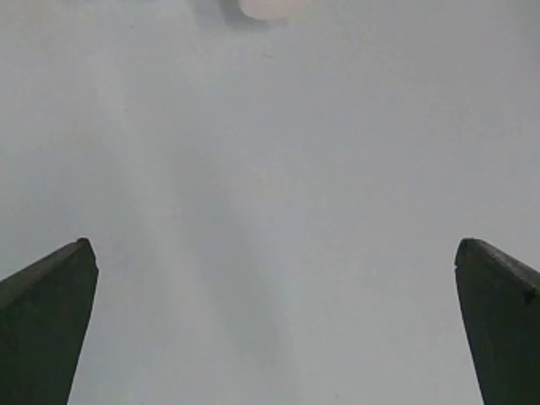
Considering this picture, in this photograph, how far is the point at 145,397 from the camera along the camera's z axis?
32.4 cm

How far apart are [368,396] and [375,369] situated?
1.5 cm

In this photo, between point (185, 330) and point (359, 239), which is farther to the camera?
point (359, 239)

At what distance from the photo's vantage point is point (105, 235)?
13.13 inches

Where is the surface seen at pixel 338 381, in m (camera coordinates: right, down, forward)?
(0.038, 0.098, 0.345)

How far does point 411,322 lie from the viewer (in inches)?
14.11

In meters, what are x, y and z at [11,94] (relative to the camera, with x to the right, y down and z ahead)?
(-0.139, -0.058, 0.336)

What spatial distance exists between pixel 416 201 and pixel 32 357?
0.287 metres

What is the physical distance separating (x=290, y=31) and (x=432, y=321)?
191mm

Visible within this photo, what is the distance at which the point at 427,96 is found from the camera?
385mm

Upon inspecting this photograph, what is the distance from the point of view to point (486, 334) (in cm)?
12.5

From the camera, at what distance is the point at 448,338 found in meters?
0.361

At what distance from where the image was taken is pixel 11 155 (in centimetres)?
33.1

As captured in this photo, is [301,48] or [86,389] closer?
[86,389]

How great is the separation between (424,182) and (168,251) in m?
0.157

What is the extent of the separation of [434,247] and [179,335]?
6.14 inches

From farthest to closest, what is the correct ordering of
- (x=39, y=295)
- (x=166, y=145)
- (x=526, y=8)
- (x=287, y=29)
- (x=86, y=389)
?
(x=526, y=8), (x=287, y=29), (x=166, y=145), (x=86, y=389), (x=39, y=295)

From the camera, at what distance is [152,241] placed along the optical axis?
33.8 centimetres

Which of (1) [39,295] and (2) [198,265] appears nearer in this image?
(1) [39,295]

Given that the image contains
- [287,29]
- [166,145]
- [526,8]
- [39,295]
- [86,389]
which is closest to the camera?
[39,295]

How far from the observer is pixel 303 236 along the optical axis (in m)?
0.354

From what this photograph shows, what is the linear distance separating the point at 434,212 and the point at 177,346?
0.551 ft

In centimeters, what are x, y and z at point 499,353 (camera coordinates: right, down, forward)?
(4.4, 2.8, 11.8)
